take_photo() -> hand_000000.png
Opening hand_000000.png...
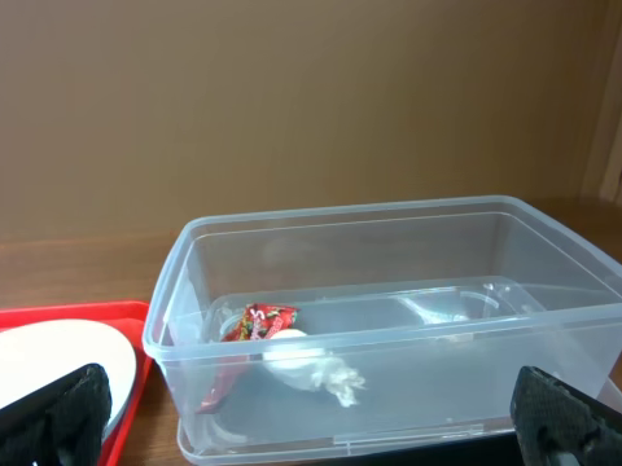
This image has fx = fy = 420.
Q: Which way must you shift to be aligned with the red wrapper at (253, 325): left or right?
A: left
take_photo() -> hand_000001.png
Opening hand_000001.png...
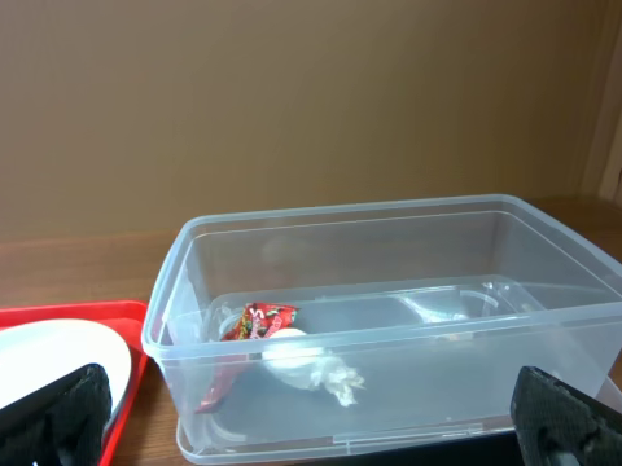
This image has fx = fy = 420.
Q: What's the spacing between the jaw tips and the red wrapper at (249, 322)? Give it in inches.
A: 11.8
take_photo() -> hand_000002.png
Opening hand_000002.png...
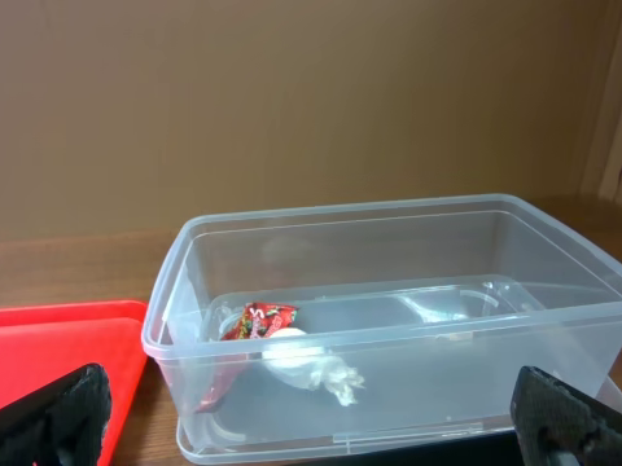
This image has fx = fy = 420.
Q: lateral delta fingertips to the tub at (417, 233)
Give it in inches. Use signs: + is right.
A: 4.0
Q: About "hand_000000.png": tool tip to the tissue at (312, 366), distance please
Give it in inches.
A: 6.0
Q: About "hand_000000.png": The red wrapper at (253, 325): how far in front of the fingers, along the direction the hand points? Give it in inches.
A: 9.5
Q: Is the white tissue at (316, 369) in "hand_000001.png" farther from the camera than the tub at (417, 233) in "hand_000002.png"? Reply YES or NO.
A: NO
